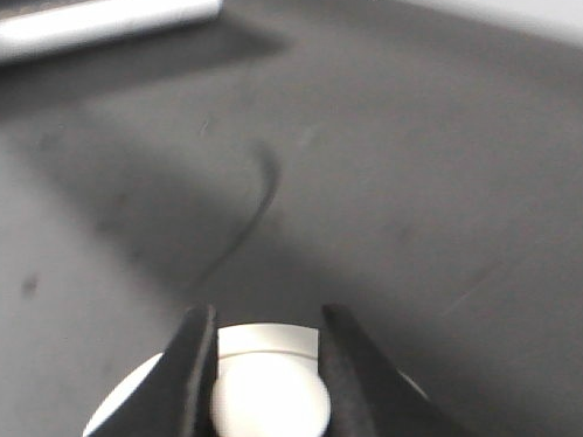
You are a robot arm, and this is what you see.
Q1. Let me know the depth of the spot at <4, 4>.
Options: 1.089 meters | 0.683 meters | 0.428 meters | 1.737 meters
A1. 0.683 meters

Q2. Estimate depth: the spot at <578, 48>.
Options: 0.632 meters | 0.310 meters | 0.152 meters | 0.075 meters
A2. 0.632 meters

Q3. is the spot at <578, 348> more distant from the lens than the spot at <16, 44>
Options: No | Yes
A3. No

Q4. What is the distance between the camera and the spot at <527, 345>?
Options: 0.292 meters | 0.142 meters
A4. 0.292 meters

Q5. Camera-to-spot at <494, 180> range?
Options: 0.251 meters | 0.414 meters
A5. 0.414 meters

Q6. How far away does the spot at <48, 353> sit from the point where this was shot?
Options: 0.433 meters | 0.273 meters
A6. 0.273 meters

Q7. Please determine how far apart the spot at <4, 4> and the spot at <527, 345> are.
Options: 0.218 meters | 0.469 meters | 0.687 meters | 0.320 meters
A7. 0.687 meters

